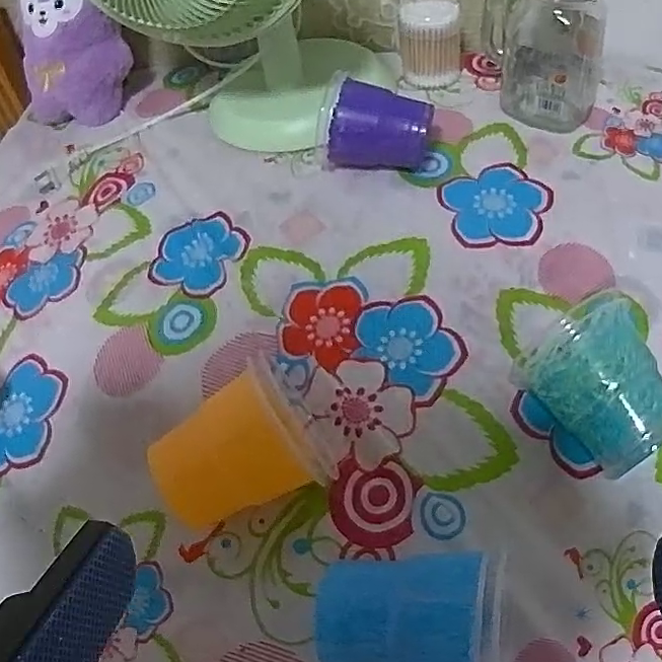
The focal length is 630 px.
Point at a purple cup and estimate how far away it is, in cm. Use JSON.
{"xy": [378, 124], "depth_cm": 44.3}
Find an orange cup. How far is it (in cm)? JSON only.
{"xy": [236, 443], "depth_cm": 29.3}
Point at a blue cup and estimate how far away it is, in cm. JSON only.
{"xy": [407, 620], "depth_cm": 23.9}
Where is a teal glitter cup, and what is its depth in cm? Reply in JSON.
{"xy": [604, 382], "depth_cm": 29.9}
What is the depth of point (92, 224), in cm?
48.6
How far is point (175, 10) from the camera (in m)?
0.370
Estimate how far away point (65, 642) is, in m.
0.080
